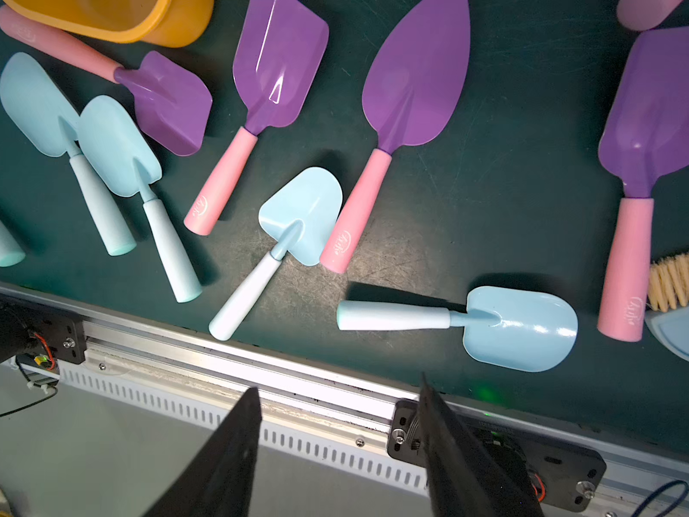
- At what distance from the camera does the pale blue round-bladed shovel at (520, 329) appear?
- 25.7 cm
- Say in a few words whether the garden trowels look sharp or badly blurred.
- Sharp
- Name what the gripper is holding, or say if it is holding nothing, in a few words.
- Holding nothing
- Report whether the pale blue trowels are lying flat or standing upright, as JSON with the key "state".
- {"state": "lying flat"}
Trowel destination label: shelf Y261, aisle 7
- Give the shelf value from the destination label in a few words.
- Shelf Y261
